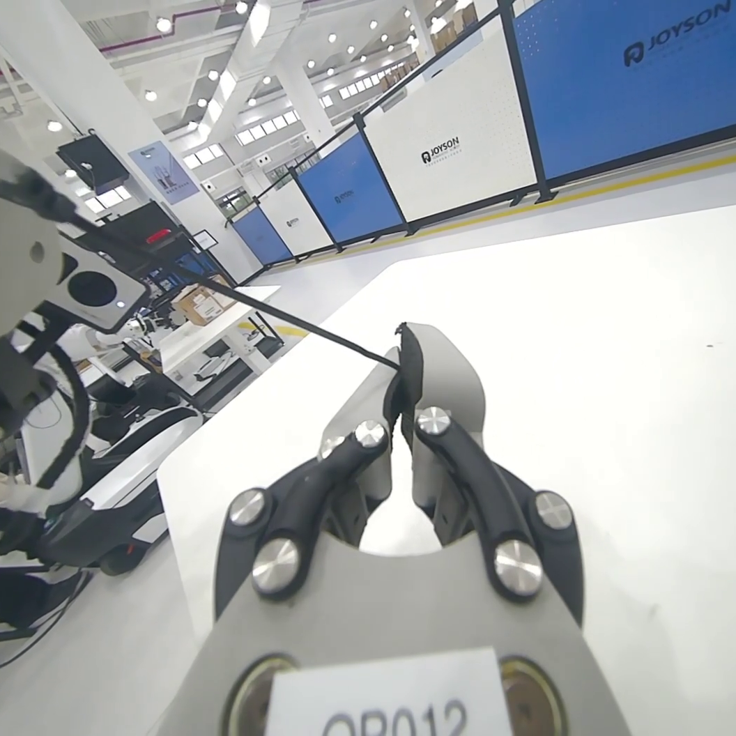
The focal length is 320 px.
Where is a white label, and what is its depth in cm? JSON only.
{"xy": [451, 693], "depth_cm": 4.2}
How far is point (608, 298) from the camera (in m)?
0.309
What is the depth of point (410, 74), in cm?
224.9
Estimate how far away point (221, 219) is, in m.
4.580
